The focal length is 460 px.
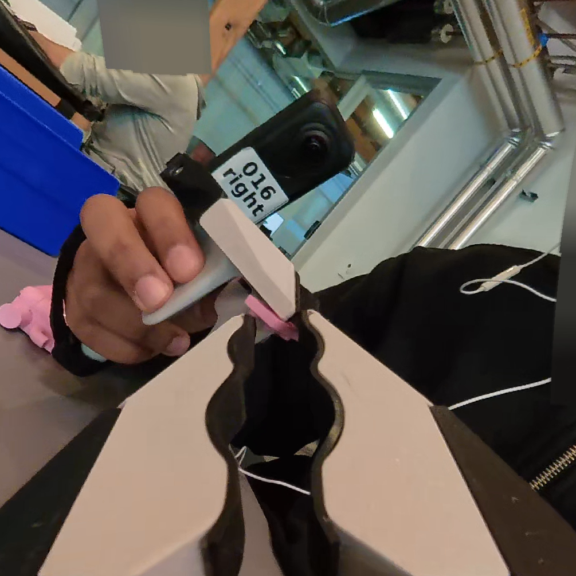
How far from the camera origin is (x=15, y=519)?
66mm

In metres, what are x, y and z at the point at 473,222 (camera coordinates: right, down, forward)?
(1.200, -0.370, 3.116)

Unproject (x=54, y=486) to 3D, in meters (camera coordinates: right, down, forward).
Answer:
(-0.039, 0.034, 0.072)

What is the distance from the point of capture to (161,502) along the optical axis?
0.070 metres

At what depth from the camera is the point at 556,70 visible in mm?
3175

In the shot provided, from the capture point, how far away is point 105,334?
0.761 ft

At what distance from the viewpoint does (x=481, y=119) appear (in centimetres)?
334.9

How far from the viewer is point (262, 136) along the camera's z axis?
0.276 meters

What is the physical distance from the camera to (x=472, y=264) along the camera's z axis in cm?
39.7

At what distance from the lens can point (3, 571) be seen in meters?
0.058

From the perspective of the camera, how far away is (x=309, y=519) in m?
0.313
